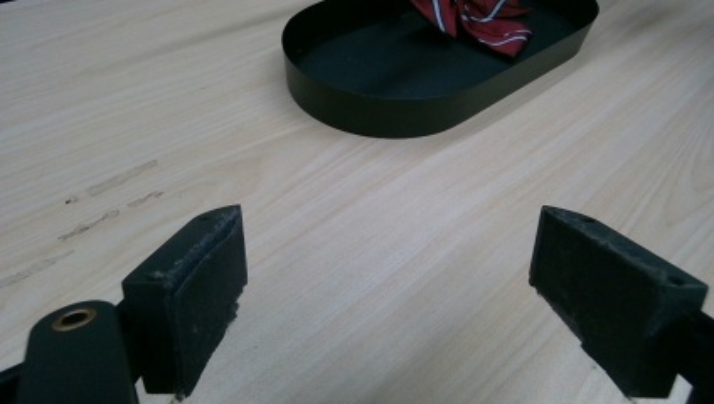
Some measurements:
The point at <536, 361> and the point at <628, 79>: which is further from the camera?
Looks like the point at <628, 79>.
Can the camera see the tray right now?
yes
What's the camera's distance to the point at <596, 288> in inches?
Depth: 3.0 in.
